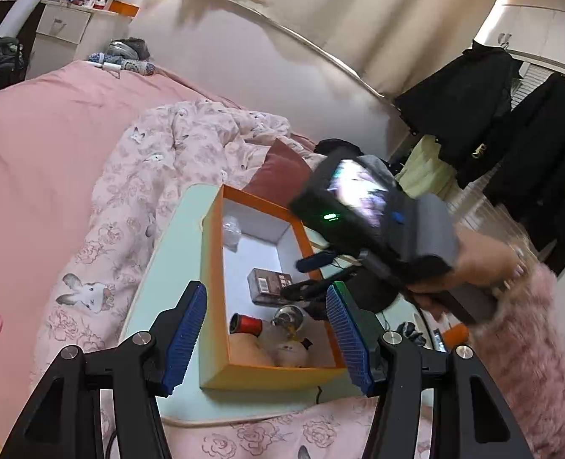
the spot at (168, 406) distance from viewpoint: 6.3 inches.
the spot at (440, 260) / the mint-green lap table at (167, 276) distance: 10.2 inches.
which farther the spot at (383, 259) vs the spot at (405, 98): The spot at (405, 98).
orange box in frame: Yep.
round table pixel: Not in view.
